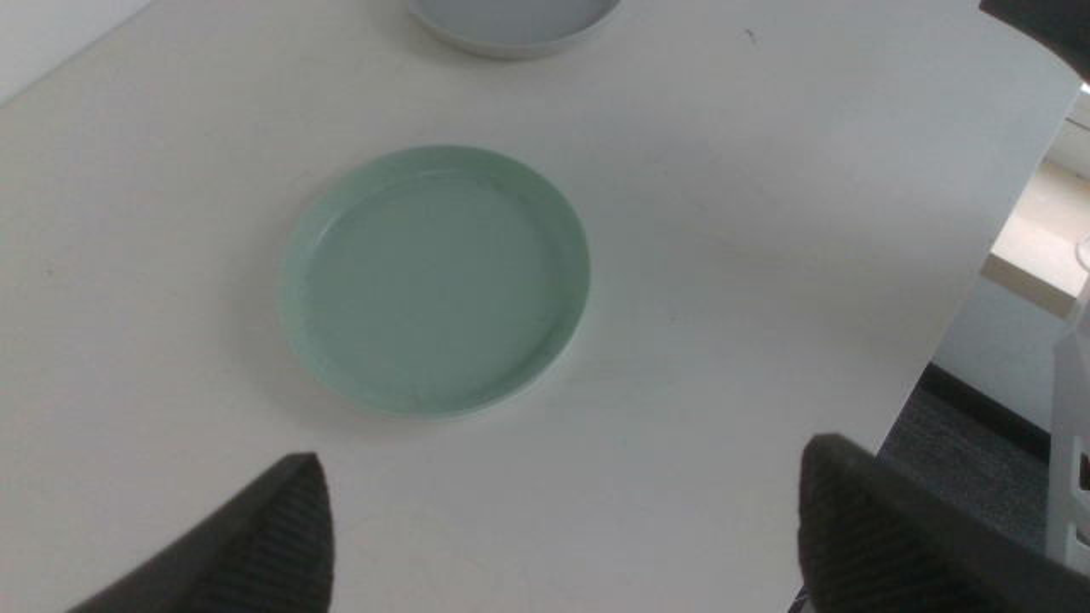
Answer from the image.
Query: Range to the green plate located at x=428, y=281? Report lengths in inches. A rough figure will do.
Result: 19
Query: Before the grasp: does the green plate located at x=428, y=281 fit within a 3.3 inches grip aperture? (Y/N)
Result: N
